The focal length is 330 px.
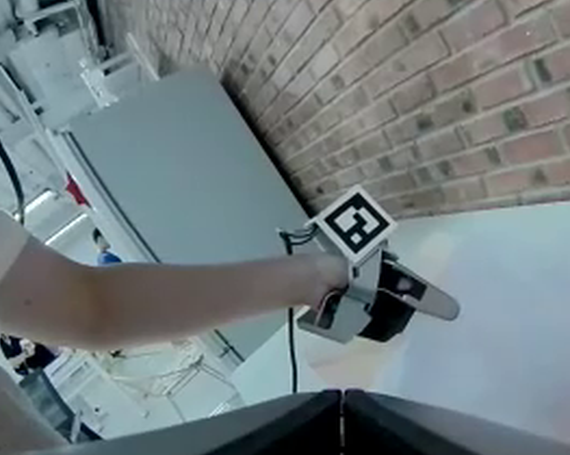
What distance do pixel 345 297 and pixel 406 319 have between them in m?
0.088

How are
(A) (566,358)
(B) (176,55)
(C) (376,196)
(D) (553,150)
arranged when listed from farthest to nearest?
(B) (176,55) → (C) (376,196) → (D) (553,150) → (A) (566,358)

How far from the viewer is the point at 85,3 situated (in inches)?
67.18

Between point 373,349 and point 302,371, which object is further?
point 302,371

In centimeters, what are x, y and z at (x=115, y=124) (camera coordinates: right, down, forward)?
(-51.8, -30.9, 95.3)

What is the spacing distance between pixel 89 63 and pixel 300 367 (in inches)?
45.14

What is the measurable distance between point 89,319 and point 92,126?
83.1cm

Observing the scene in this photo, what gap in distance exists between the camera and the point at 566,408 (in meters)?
0.207

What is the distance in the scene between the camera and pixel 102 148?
935 mm

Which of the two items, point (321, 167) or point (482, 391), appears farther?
point (321, 167)

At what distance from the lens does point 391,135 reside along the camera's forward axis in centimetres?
72.4

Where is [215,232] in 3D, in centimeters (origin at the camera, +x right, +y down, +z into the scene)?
(-22.1, 1.7, 105.4)

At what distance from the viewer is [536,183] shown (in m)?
0.490

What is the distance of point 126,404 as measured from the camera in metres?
2.724

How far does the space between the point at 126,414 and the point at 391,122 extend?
3229 mm

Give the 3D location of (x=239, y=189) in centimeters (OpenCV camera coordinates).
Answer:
(-15.2, -12.6, 109.8)

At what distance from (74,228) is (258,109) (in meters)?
4.458

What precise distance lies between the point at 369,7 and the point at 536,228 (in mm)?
521

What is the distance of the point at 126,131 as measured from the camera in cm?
96.5

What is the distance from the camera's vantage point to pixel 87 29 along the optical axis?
6.333 ft

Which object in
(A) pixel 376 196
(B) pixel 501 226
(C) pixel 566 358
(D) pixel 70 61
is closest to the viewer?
(C) pixel 566 358

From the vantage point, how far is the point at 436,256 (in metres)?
0.599

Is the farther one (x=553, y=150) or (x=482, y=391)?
(x=553, y=150)
